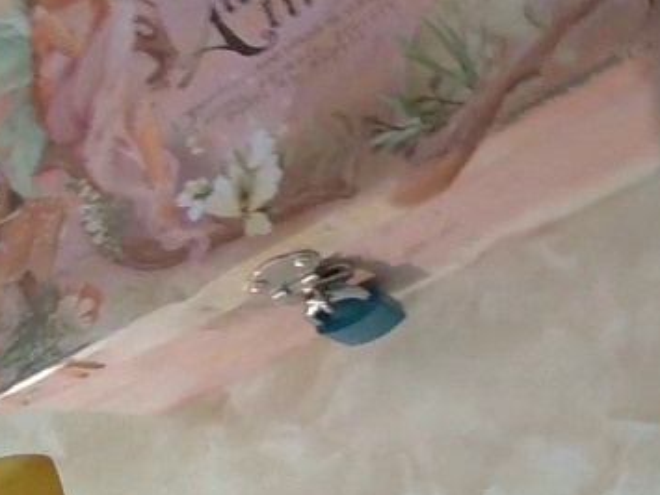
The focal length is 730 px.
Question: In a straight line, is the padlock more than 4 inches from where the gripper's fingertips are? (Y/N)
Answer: Y

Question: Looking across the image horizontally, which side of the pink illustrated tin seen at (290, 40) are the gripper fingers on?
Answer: right

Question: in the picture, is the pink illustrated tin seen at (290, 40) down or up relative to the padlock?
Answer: up

